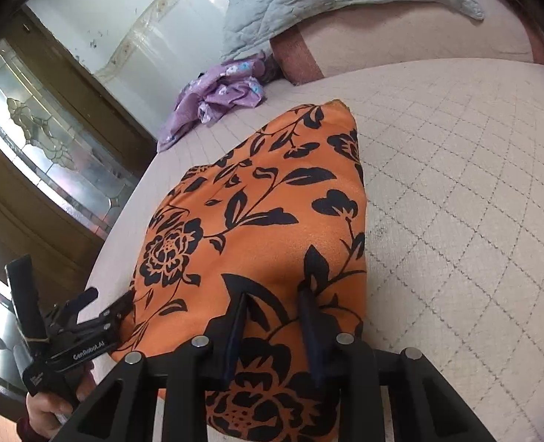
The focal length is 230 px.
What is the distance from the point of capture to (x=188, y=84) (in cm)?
74.6

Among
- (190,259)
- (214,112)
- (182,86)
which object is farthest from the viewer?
(182,86)

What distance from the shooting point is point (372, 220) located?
0.569 ft

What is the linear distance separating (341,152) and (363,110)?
15.4cm

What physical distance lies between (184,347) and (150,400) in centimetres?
2.7

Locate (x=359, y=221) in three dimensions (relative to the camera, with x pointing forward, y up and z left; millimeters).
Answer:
(141, 0, -57)

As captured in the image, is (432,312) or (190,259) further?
(190,259)

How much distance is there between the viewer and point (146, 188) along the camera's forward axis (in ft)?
1.857

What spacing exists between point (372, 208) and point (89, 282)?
69.1 centimetres

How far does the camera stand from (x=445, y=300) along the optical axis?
10.7 centimetres

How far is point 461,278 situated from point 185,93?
3.148ft

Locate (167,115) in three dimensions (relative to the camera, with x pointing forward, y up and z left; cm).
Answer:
(103.5, 57.6, 55.5)

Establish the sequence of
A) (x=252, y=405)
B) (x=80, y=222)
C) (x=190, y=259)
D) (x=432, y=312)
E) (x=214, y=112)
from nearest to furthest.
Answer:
1. (x=252, y=405)
2. (x=432, y=312)
3. (x=190, y=259)
4. (x=214, y=112)
5. (x=80, y=222)

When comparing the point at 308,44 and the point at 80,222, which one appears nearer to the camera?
the point at 308,44

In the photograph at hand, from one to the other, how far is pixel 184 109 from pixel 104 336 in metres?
0.558

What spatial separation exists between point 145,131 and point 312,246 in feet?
4.019

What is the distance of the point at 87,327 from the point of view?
0.134 meters

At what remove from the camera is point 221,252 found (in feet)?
0.505

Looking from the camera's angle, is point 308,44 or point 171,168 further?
point 171,168

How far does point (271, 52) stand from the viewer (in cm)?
49.9

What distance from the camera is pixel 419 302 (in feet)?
0.386

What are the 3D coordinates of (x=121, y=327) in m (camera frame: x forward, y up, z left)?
(0.152, -0.091, 0.133)

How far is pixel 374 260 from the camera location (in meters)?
0.153
